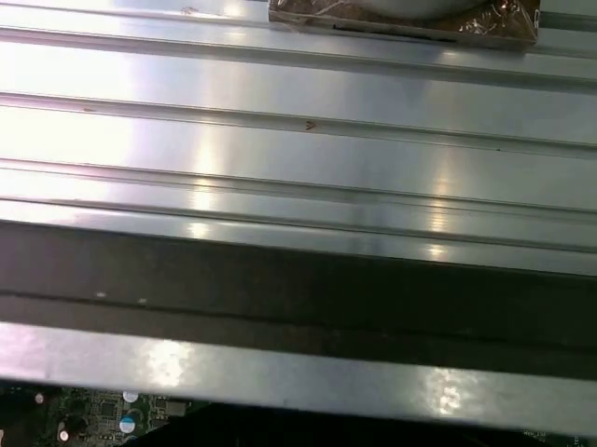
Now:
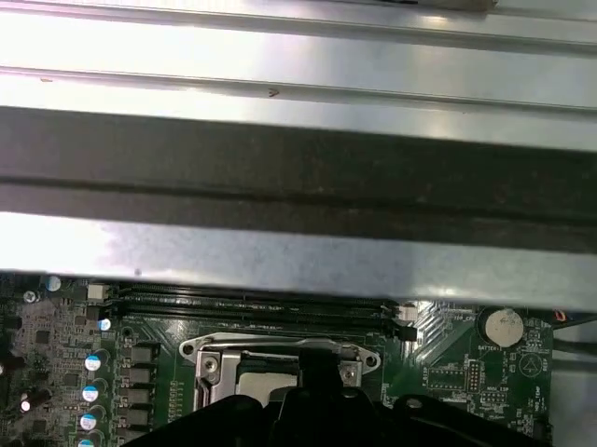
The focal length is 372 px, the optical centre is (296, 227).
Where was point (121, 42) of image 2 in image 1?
[161, 75]
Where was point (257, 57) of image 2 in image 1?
[294, 92]
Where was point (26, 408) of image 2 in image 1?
[64, 438]
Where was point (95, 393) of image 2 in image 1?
[132, 425]
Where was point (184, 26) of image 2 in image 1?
[222, 61]
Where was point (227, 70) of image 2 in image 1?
[263, 104]
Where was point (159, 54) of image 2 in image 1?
[198, 87]
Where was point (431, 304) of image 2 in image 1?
hidden
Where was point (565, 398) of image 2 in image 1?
out of view
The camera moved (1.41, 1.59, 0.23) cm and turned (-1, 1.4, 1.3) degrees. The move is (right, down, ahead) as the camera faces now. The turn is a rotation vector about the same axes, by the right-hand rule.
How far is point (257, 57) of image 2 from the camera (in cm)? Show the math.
In image 1: (294, 92)
Lens distortion: small
Without the rotation = (294, 92) rotated by (1, -1.4, -1.3) degrees = (282, 85)
Disparity in y = 85 - 57 = 28 px
Pixels from centre = 85 - 227 = -142 px
Depth = (focal length * move down - pixels from centre * move ahead) / disparity = (372 * 1.59 - (-142) * 0.23) / 28 = (591.48 - (-32.66)) / 28 = 624.14 / 28 = 22.3 cm
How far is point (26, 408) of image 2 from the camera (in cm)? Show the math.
In image 1: (64, 438)
Lens distortion: small
Without the rotation = (64, 438) rotated by (1, -1.4, -1.3) degrees = (58, 438)
Disparity in x = 58 - 26 = 32 px
Pixels from centre = 58 - 296 = -238 px
Depth = (focal length * move right - pixels from centre * move ahead) / disparity = (372 * 1.41 - (-238) * 0.23) / 32 = (524.52 - (-54.74)) / 32 = 579.26 / 32 = 18.1 cm
